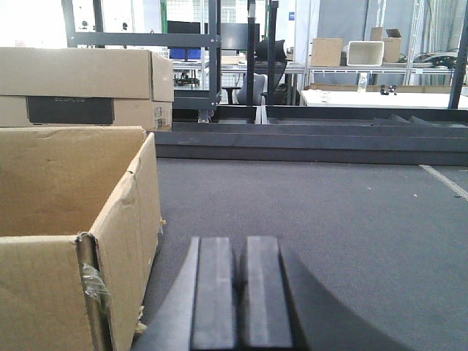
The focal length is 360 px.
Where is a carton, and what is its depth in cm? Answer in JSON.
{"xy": [80, 224], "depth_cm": 58.9}
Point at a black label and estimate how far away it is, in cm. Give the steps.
Pixel: (63, 110)
Opposite edges: (27, 109), (112, 111)
Apparent size = √((112 − 27)² + (111 − 109)²) = 85 px
True size ≈ 23.9 cm
Distance = focal length × true size / apparent size = 360 × 23.9 / 85 = 101.2 cm
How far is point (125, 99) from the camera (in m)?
1.00
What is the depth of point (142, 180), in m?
0.45
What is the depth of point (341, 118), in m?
1.88
